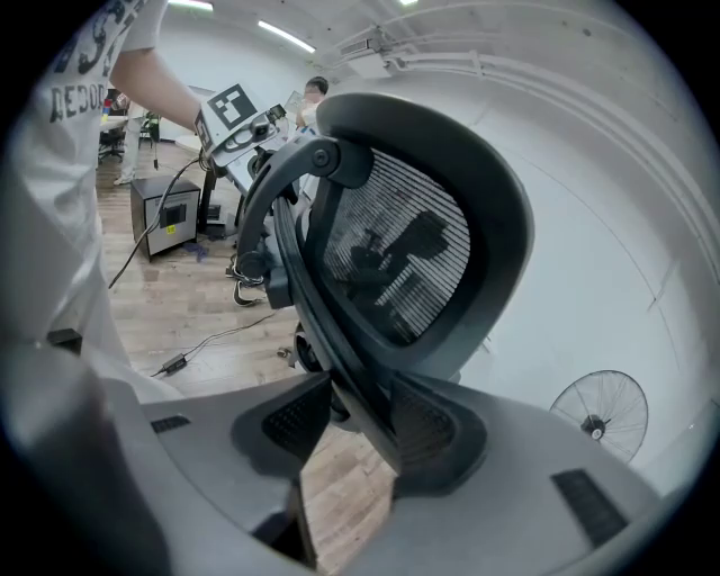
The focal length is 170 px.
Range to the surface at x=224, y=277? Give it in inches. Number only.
41.0
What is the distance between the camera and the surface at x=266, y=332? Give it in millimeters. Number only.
975
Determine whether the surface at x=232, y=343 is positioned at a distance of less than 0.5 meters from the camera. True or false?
False
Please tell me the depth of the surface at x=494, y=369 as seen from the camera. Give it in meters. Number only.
0.975
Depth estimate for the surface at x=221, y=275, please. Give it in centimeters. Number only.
103.6
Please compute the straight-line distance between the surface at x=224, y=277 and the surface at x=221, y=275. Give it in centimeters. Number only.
3.5
